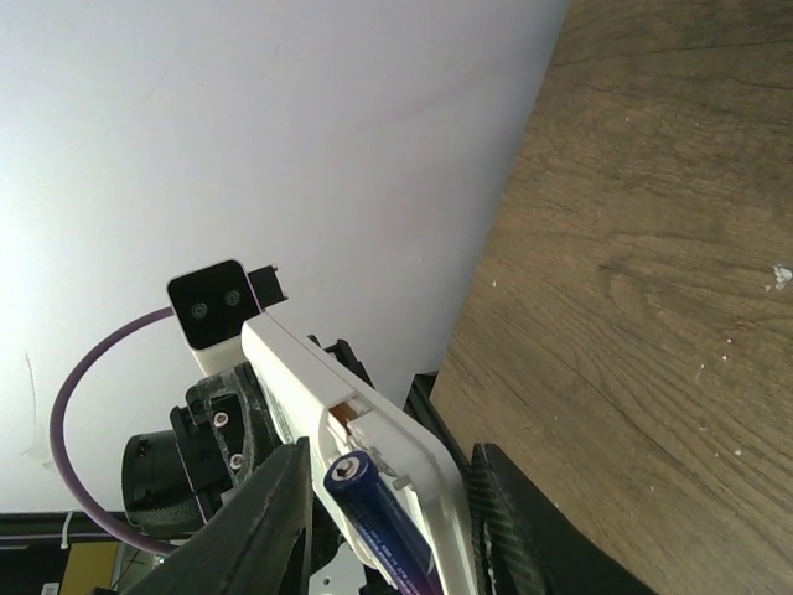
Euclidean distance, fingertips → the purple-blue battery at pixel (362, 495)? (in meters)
0.010 m
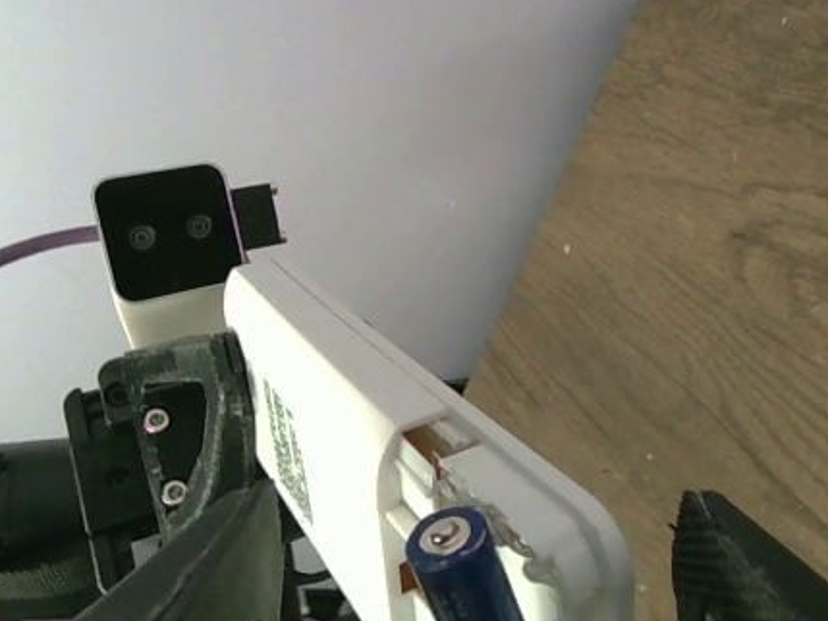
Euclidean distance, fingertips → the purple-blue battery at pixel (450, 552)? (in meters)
0.010 m
